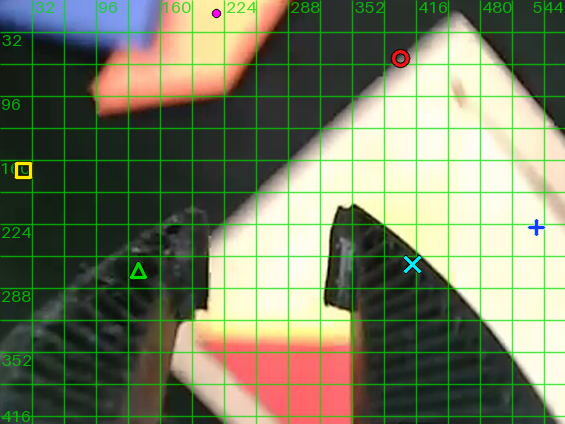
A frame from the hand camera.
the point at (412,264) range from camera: 12.0 centimetres
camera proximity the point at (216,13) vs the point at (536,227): The point at (216,13)
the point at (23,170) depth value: 19.2 centimetres
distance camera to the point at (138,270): 11.2 centimetres
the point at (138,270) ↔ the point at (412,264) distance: 4.6 centimetres
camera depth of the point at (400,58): 18.6 centimetres
